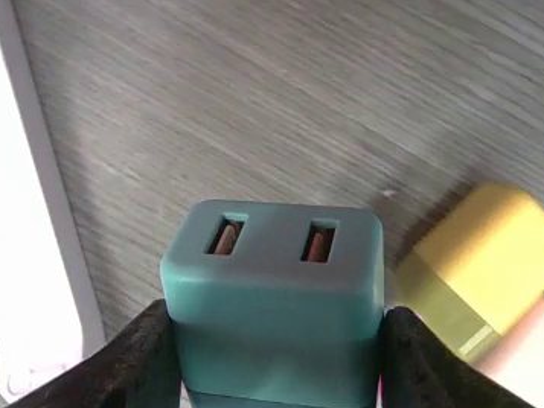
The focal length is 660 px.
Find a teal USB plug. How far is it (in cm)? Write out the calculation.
Pixel: (270, 267)
Edges: (170, 314), (378, 326)
Size in the image = sqrt((378 - 170)^2 + (326 - 314)^2) = 208 px
Physical size ≈ 3.9 cm
Distance = focal length * physical size / size in the image = 660 * 3.9 / 208 = 12.4 cm
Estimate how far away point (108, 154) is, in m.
0.21
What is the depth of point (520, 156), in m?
0.21
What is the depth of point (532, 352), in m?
0.19
